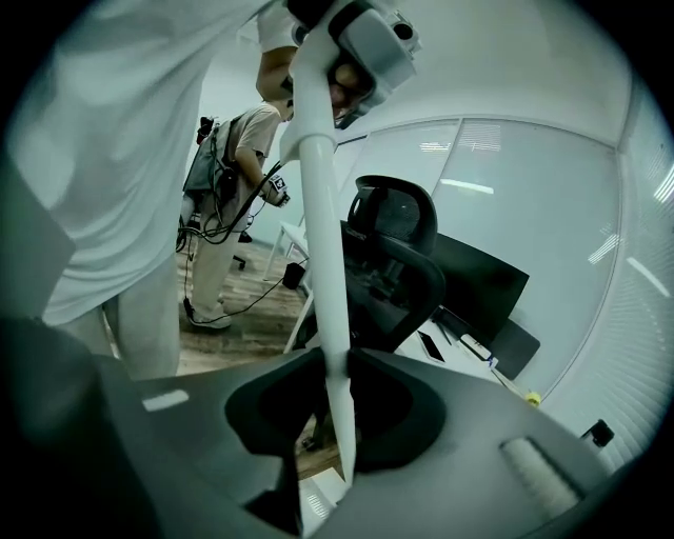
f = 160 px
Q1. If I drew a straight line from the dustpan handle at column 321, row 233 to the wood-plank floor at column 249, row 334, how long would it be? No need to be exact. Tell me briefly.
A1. Looks like 126 cm.

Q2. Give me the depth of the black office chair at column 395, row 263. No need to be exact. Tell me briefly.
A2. Somewhere near 37 cm.

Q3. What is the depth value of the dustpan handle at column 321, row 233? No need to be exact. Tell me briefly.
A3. About 9 cm.

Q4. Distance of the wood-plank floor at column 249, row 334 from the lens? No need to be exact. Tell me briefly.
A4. About 105 cm.

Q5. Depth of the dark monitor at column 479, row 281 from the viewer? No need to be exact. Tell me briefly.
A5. Around 62 cm.

